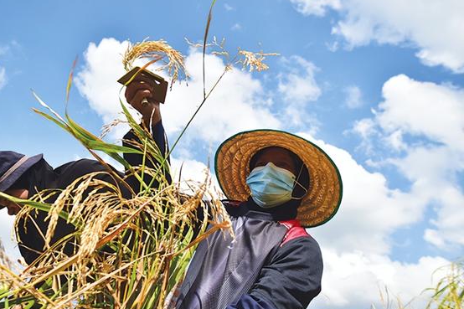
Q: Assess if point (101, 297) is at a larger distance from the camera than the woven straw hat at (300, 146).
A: No.
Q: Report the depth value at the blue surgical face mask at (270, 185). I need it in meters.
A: 2.224 m.
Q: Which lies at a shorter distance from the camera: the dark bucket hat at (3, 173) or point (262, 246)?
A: Point (262, 246).
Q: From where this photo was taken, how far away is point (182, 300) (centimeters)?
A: 188.7 cm.
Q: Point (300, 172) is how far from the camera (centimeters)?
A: 238.5 cm.
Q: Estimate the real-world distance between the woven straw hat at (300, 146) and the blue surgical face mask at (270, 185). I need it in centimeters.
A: 20.6 cm.
